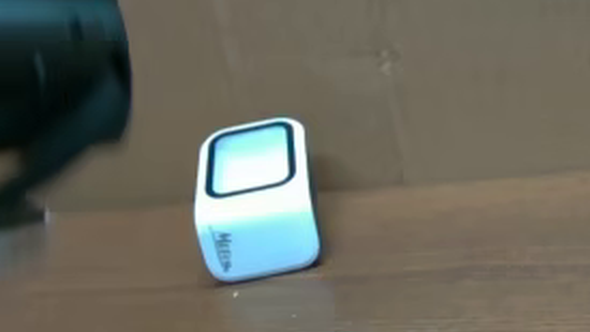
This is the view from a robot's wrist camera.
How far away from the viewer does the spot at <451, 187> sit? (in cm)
62.5cm
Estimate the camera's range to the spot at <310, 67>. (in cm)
64.3cm
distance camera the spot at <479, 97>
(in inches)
23.6in
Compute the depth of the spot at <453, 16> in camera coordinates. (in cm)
58.0cm
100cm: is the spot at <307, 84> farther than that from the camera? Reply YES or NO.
NO
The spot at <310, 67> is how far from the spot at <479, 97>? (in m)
0.155m
